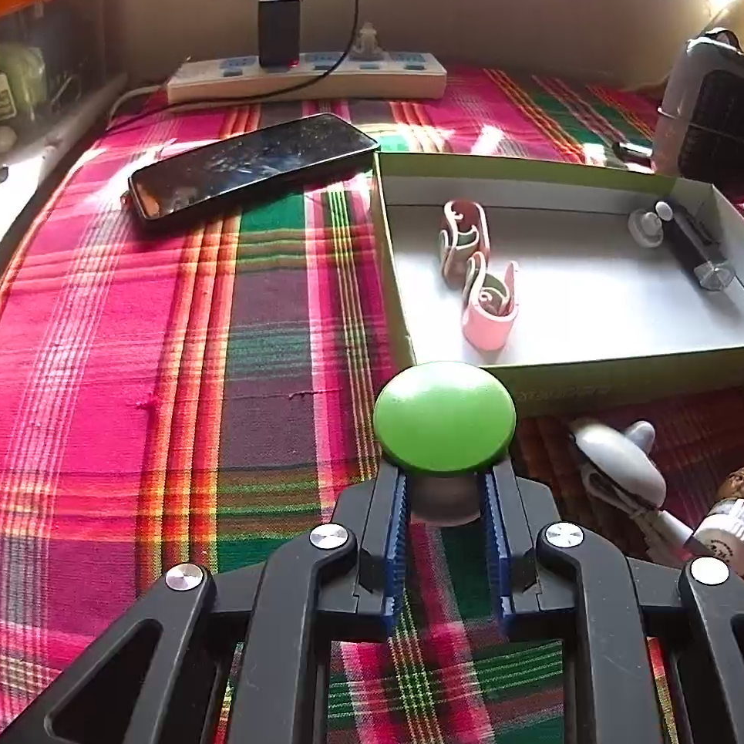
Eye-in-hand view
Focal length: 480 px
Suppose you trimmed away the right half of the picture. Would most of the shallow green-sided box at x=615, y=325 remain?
no

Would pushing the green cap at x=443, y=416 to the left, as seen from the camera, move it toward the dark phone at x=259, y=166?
yes

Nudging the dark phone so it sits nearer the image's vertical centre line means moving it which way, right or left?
right

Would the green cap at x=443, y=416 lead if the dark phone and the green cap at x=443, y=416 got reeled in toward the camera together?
yes

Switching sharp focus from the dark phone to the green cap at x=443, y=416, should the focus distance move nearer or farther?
nearer

